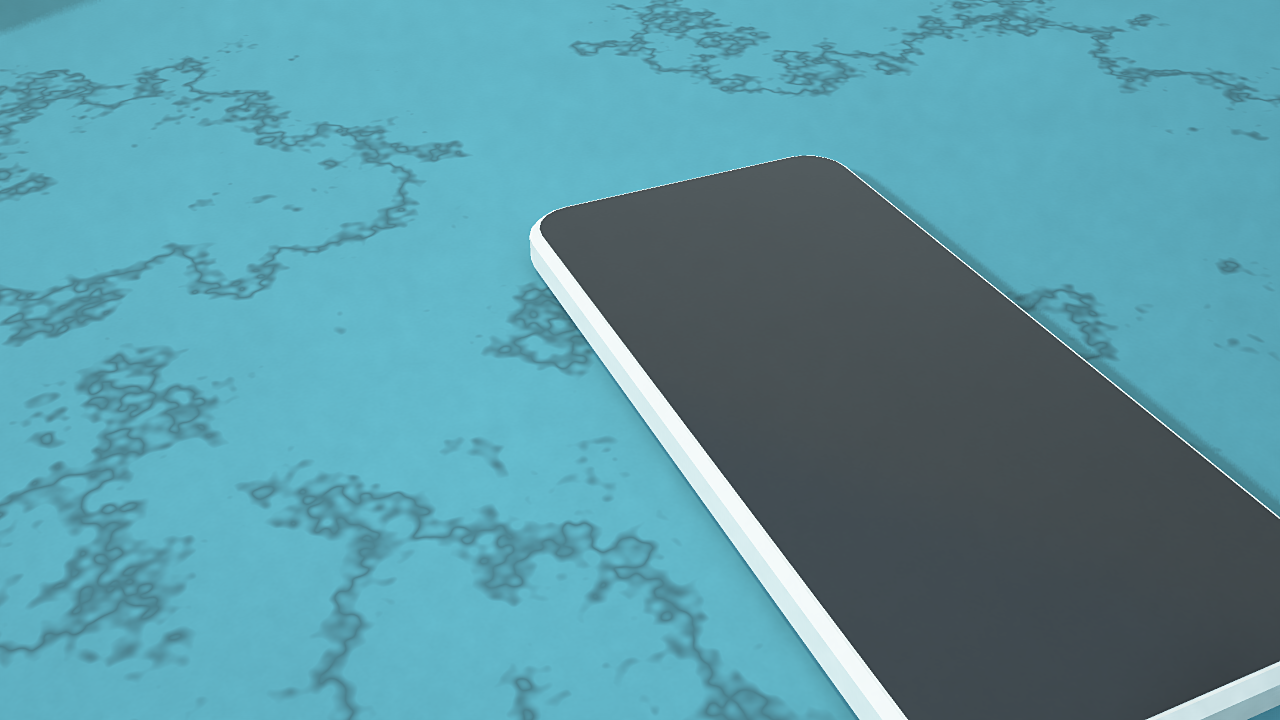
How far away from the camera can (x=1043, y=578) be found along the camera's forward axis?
17.1cm

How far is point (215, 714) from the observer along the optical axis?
0.163m

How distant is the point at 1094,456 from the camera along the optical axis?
0.627 feet

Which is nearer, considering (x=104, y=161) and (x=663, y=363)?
(x=663, y=363)

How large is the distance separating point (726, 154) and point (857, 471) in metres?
0.119

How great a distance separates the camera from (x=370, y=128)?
11.79 inches

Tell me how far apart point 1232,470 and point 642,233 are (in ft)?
0.365

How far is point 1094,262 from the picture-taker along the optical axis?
25.1 cm

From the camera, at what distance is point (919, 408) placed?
7.90 inches

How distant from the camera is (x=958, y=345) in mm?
214

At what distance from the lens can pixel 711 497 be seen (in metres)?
0.189

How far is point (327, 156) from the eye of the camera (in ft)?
0.945

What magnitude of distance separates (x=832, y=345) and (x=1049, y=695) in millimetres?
75

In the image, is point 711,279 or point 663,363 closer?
point 663,363

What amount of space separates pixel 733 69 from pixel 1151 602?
0.196 m

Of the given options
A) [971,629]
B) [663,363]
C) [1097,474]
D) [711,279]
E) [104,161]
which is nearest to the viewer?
[971,629]

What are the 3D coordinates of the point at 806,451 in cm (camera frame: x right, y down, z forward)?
(2.5, 1.4, 19.2)

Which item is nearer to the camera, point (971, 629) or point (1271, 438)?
point (971, 629)

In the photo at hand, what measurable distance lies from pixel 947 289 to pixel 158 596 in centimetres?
14.1

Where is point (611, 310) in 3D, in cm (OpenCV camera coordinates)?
(-0.5, -0.9, 22.3)

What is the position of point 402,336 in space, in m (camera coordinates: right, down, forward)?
(-0.043, -0.004, 0.231)

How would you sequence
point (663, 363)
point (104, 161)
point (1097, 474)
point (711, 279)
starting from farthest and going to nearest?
point (104, 161) → point (711, 279) → point (663, 363) → point (1097, 474)
